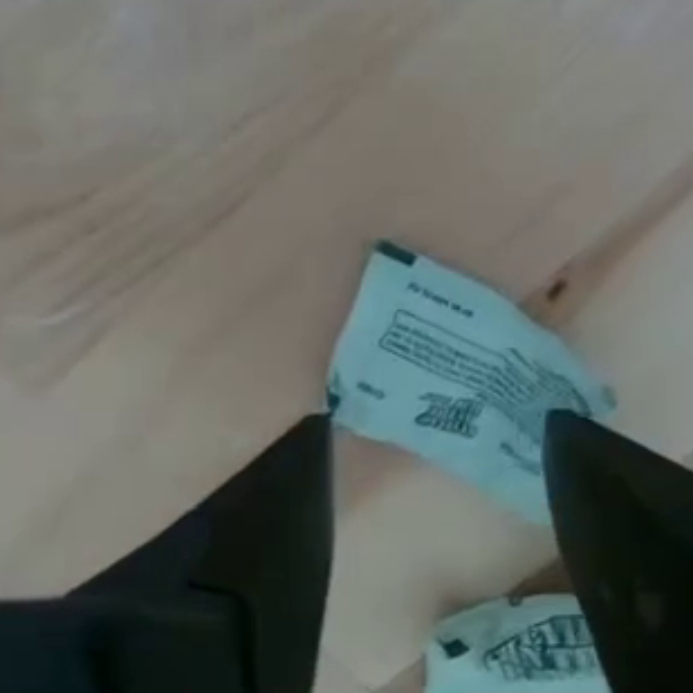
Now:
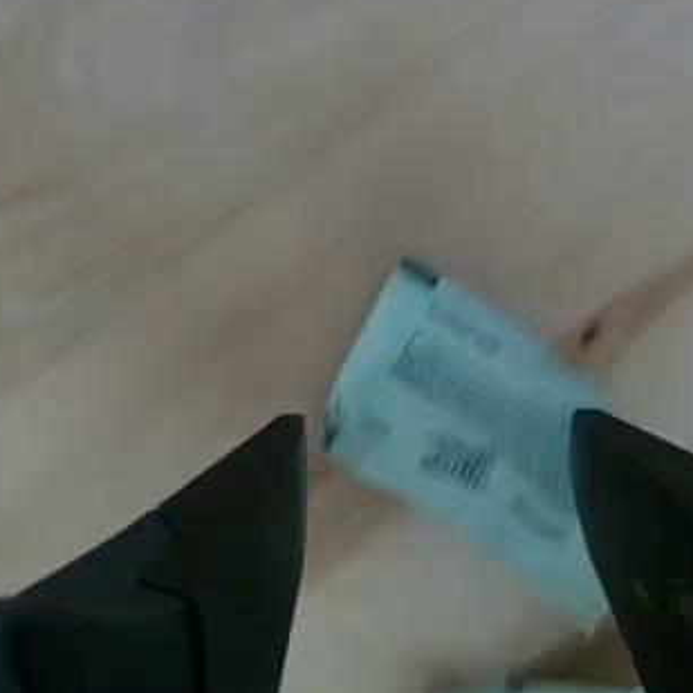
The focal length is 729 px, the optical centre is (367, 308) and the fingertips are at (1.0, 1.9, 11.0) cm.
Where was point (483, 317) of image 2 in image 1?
[458, 286]
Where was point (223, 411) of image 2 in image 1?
[233, 390]
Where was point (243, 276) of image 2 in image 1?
[236, 270]
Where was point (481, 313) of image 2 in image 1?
[456, 283]
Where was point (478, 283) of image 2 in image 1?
[450, 255]
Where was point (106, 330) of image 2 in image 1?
[118, 330]
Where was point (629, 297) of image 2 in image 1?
[588, 251]
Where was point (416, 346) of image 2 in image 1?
[400, 320]
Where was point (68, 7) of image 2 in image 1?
[46, 38]
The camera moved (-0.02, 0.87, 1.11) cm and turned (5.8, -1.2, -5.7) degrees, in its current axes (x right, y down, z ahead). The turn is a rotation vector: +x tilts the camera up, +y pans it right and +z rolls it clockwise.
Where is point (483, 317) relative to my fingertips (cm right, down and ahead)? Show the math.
In image 1: (458, 286)
Lens distortion: small
With the camera's turn undone = (458, 286) rotated by (-5.8, 1.2, 5.7) degrees = (472, 370)
Shift in y = 370 - 317 = 53 px
Pixels from centre = 370 - 308 = 62 px
Depth = (focal length · move down - pixels from centre · move ahead) / shift = (729 · 0.87 - 62 · 1.11) / 53 = (634.23 - 68.82) / 53 = 565.41 / 53 = 10.7 cm
Right of the camera = (x - centre x) · depth / focal length = (483 - 367) · 10.7 / 729 = 1.7 cm
Down from the camera = (y - centre y) · depth / focal length = (317 - 308) · 10.7 / 729 = 0.1 cm
From the fingertips = (right, down, depth) - fingertips = (1.7, 0.1, 10.7) - (1.0, 1.9, 11.0) = (0.7, -1.8, -0.3) cm
Would the fingertips close on that exact spot? maybe
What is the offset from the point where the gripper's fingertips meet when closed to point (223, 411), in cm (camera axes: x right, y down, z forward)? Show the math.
In image 1: (233, 390)
Lens distortion: small
With the camera's turn undone = (233, 390) rotated by (-5.8, 1.2, 5.7) degrees = (235, 452)
Shift in y = 452 - 411 = 41 px
Pixels from centre = 452 - 308 = 144 px
Depth = (focal length · move down - pixels from centre · move ahead) / shift = (729 · 0.87 - 144 · 1.11) / 41 = (634.23 - 159.84) / 41 = 474.39 / 41 = 11.6 cm
Right of the camera = (x - centre x) · depth / focal length = (223 - 367) · 11.6 / 729 = -2.3 cm
Down from the camera = (y - centre y) · depth / focal length = (411 - 308) · 11.6 / 729 = 1.6 cm
From the fingertips = (right, down, depth) - fingertips = (-2.3, 1.6, 11.6) - (1.0, 1.9, 11.0) = (-3.3, -0.3, 0.6) cm
Would the fingertips close on that exact spot? maybe
